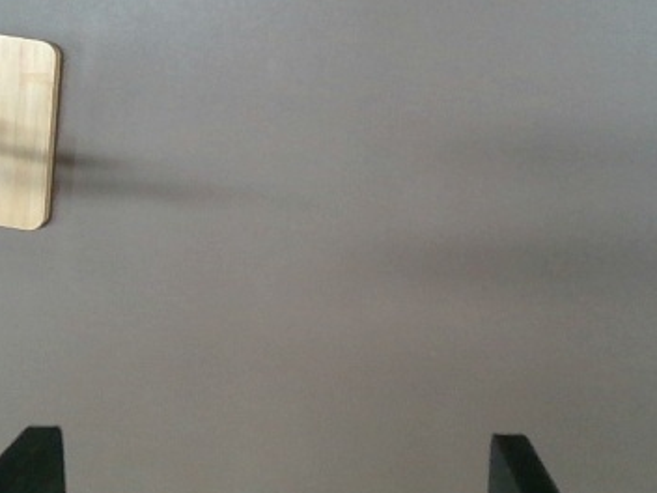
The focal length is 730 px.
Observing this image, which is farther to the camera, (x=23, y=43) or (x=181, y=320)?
(x=181, y=320)

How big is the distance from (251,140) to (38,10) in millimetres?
204

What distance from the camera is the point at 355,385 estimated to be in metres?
0.662

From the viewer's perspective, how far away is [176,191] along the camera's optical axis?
0.617 meters

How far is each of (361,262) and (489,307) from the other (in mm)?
120

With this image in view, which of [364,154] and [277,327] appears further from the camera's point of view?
[277,327]

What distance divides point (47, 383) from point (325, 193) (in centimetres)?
31.1

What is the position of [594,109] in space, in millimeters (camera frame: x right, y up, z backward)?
(220, 114, -594)

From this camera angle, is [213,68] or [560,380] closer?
[213,68]

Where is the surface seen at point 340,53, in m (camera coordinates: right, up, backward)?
(0.010, 0.159, -0.585)

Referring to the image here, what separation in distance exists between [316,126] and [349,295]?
15.2cm

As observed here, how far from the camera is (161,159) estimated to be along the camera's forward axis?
24.04 inches

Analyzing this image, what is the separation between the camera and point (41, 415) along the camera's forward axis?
2.216ft

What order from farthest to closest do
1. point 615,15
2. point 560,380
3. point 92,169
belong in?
point 560,380, point 92,169, point 615,15

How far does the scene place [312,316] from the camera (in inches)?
25.41

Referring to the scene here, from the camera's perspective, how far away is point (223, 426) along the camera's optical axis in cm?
67.5

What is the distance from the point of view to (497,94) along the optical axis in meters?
0.592

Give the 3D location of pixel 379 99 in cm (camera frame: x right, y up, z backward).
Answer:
(4.2, 12.2, -59.4)

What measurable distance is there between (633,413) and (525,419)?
0.321ft

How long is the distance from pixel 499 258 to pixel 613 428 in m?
0.195

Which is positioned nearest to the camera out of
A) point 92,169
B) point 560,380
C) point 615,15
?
point 615,15

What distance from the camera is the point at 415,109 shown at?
0.596 meters

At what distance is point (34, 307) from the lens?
647 mm
